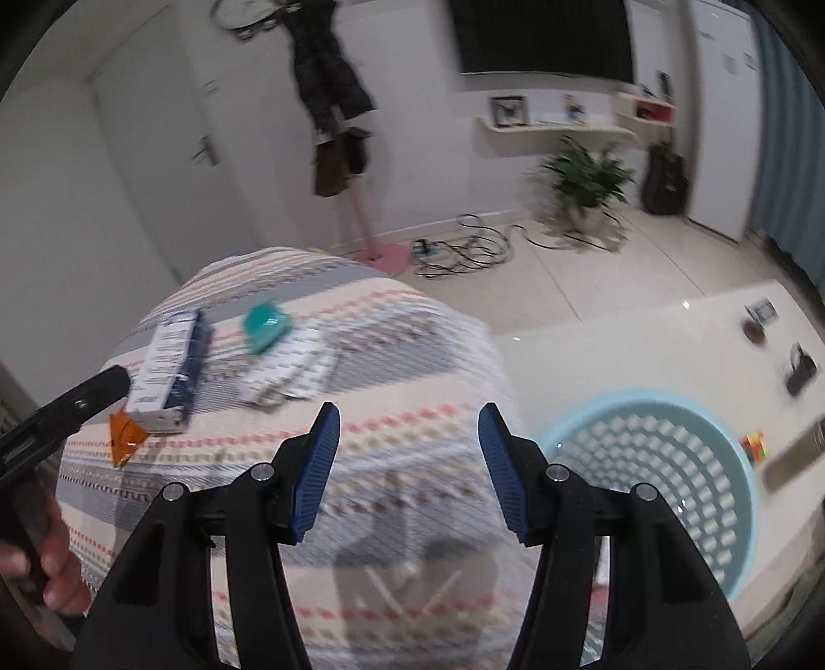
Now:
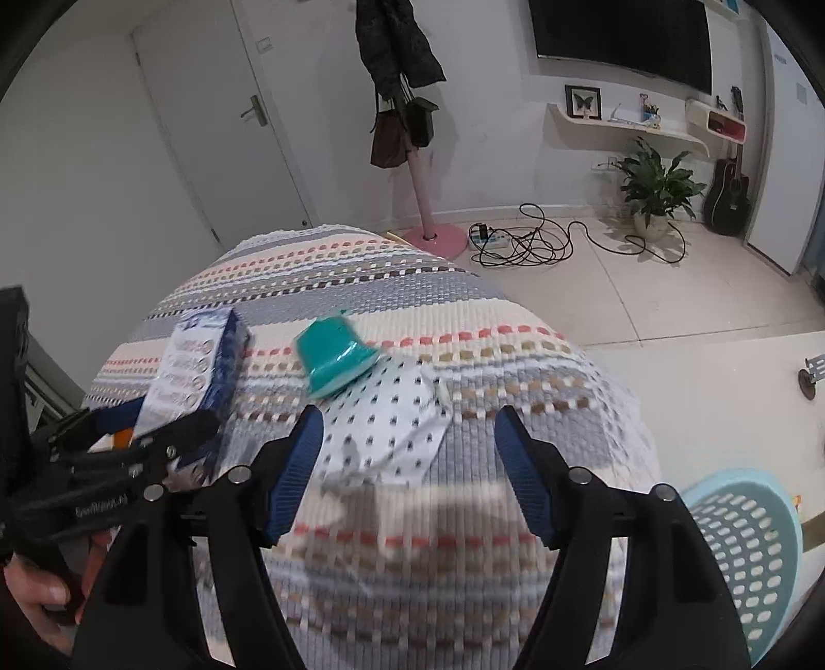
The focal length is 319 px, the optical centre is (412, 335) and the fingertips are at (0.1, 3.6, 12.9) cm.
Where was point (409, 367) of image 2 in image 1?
[309, 323]
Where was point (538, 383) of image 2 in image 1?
[399, 323]
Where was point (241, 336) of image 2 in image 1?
[205, 328]
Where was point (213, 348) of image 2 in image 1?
[186, 334]
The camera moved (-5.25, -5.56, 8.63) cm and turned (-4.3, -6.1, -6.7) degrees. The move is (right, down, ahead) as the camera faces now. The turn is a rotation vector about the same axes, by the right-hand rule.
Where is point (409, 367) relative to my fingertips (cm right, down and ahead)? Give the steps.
Match in image 1: (309, 323)
Lens distortion: small
With the camera's turn undone = (309, 323) rotated by (4.3, 6.1, 6.7) degrees = (348, 290)
Parallax in y = 290 - 367 = -77 px
Pixels from centre = 290 - 335 = -45 px
Depth = (focal length · move down - pixels from centre · move ahead) / parallax = (319 · (-5.56) - (-45) · 8.63) / (-77) = (-1773.64 - (-388.35)) / (-77) = -1385.29 / (-77) = 18.0 cm
Right of the camera = (x - centre x) · depth / focal length = (409 - 412) · 18.0 / 319 = -0.2 cm
Down from the camera = (y - centre y) · depth / focal length = (367 - 335) · 18.0 / 319 = 1.8 cm
From the fingertips = (right, down, depth) - fingertips = (-0.2, 1.8, 18.0) - (0.1, 3.6, 12.9) = (-0.3, -1.8, 5.1) cm
If I closed now, would that point be between the fingertips? no
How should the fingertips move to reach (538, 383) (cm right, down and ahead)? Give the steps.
Match in image 1: (399, 323)
Lens distortion: too large to triangulate
Estimated depth ≈ 17.2 cm
Right of the camera ≈ 7.3 cm
Down from the camera ≈ 2.8 cm
From the fingertips = (right, down, depth) - fingertips = (7.3, 2.8, 17.2) - (0.1, 3.6, 12.9) = (7.2, -0.8, 4.3) cm
If I closed now, would that point be between the fingertips? no
